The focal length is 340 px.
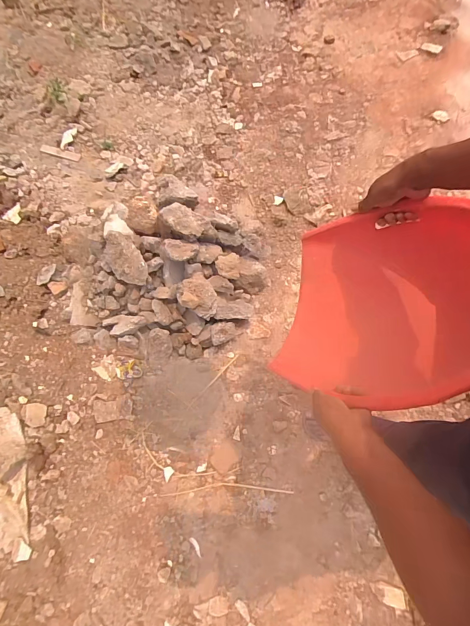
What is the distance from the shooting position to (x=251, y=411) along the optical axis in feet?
4.341

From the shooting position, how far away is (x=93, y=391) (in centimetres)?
135.7

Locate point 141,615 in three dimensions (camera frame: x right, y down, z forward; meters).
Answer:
(-0.317, 1.020, 1.146)

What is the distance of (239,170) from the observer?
1.717 meters

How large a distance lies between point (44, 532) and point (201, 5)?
2.914 metres

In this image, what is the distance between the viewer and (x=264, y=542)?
3.823 ft

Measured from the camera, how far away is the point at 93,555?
1215 mm

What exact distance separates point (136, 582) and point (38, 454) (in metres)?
0.580

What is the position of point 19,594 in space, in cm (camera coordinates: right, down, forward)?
(-74.8, 97.6, 117.8)

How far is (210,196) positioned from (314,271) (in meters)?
1.026

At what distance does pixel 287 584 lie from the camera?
44.28 inches

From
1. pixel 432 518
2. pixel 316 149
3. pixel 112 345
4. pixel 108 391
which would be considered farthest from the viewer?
pixel 316 149

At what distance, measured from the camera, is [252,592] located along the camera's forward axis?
114.3cm

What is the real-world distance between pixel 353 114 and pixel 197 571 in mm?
2211

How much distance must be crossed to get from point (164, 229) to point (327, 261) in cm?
38.5

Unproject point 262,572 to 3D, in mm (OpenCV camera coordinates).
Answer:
(90, 866, 1131)

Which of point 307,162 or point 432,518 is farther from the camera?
point 307,162

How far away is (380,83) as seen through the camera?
191.0 cm

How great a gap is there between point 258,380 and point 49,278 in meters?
0.996

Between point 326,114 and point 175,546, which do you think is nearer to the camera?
point 175,546

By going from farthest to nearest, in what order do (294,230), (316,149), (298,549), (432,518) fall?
(316,149) > (294,230) > (298,549) > (432,518)

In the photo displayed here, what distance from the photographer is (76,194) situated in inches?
66.22

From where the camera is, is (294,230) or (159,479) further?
(294,230)
